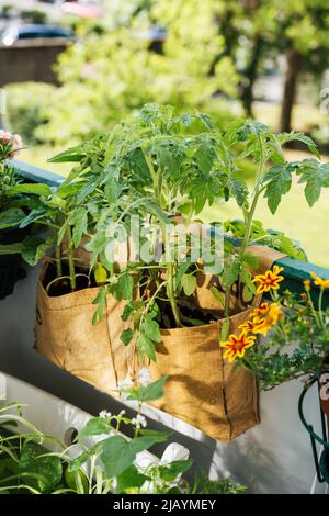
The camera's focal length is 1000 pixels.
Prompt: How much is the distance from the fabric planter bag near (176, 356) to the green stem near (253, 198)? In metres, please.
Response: About 0.31 meters.

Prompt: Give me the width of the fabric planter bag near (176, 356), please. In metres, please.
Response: About 0.41 meters.

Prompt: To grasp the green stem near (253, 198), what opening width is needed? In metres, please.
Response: About 0.01 meters.

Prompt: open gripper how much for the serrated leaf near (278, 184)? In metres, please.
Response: About 0.04 meters.

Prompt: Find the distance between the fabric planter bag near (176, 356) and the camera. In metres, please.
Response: About 1.75 meters.

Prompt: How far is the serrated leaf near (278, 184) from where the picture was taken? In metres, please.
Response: About 1.64 meters.

